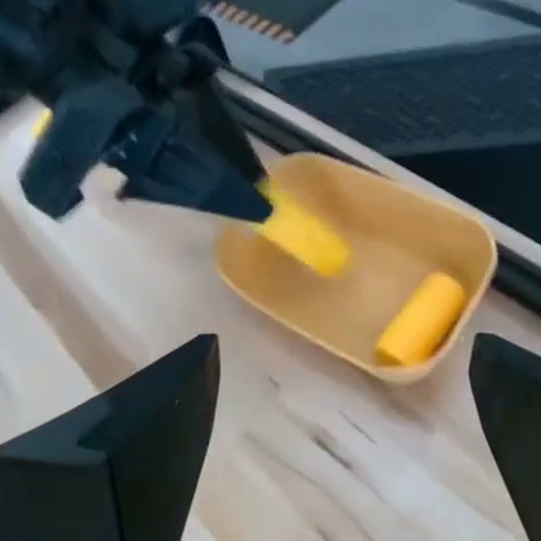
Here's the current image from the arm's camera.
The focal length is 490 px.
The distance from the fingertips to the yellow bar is 20 cm.
